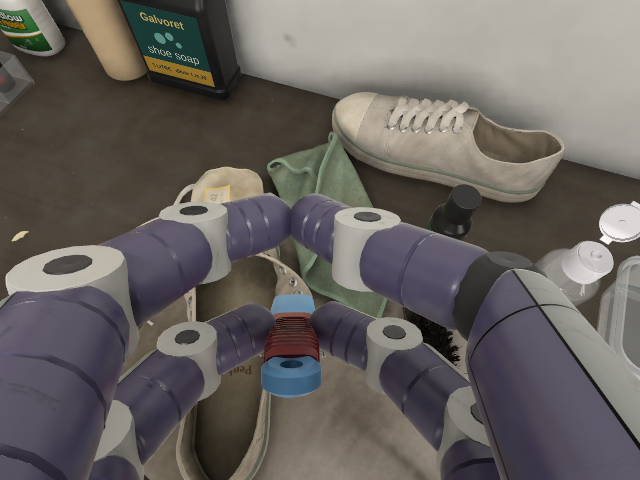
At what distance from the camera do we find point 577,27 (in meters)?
0.393

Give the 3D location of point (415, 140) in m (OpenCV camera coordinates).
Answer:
(0.110, -0.115, 0.463)

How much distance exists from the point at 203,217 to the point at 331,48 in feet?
1.421

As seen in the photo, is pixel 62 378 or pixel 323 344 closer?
pixel 62 378

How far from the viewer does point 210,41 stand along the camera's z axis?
1.599 ft

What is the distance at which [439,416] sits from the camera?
0.481 ft

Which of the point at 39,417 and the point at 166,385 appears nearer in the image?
the point at 39,417

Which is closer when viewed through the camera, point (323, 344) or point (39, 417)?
point (39, 417)

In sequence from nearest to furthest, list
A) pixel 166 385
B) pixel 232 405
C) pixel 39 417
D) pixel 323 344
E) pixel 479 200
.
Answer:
1. pixel 39 417
2. pixel 166 385
3. pixel 323 344
4. pixel 479 200
5. pixel 232 405

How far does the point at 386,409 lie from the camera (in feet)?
1.243

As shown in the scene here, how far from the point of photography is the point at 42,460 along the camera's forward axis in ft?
0.200

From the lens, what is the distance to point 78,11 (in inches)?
19.16

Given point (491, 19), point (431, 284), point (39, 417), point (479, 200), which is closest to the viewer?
point (39, 417)

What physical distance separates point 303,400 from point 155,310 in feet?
0.950

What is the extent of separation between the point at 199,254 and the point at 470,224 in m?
0.291

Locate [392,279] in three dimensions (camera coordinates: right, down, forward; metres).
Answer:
(0.024, 0.013, 0.134)

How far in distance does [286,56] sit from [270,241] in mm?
447

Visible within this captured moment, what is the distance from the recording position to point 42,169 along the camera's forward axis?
19.95 inches

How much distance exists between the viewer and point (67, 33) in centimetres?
63.1

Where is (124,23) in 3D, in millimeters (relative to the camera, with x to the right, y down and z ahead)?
(-252, -279, 516)

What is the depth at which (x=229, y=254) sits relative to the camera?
16.1cm

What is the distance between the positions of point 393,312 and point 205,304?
0.642ft

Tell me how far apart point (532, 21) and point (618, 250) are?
27.4 centimetres
